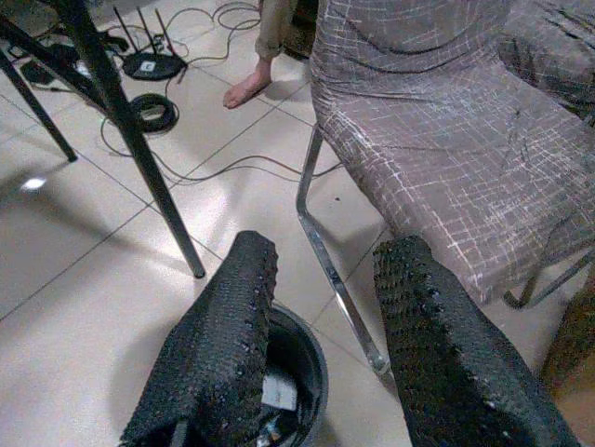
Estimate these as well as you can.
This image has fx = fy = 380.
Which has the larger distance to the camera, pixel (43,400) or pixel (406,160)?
pixel (43,400)

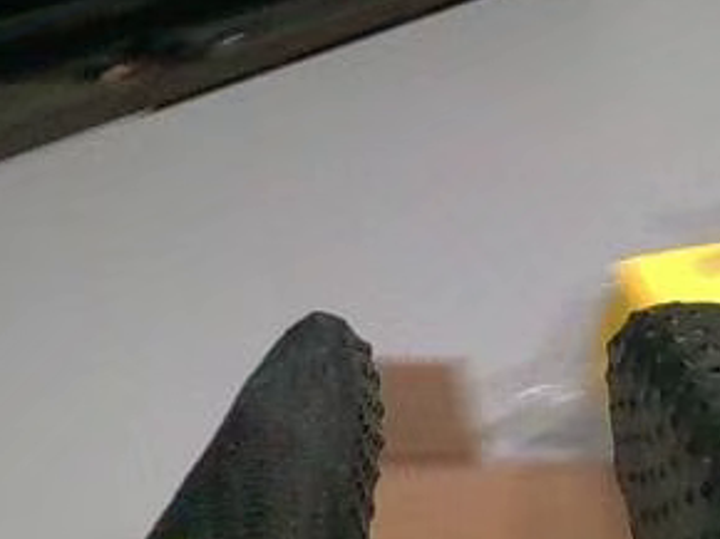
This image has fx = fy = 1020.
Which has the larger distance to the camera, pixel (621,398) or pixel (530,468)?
pixel (530,468)

